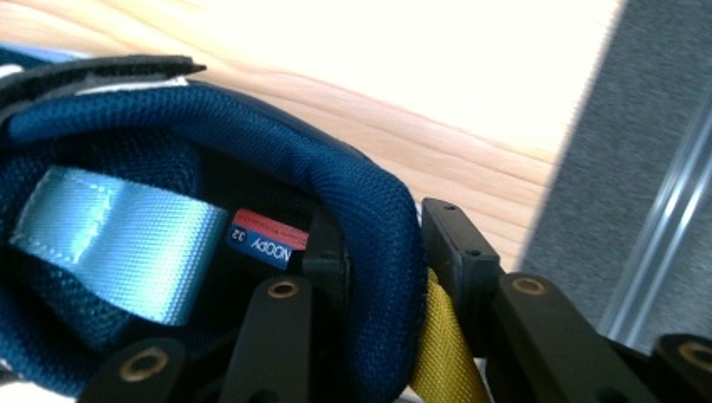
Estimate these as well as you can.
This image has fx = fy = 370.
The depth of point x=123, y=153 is 0.10 metres.
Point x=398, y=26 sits 0.16 metres from the camera.
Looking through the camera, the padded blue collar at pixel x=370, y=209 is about 0.08 metres away.
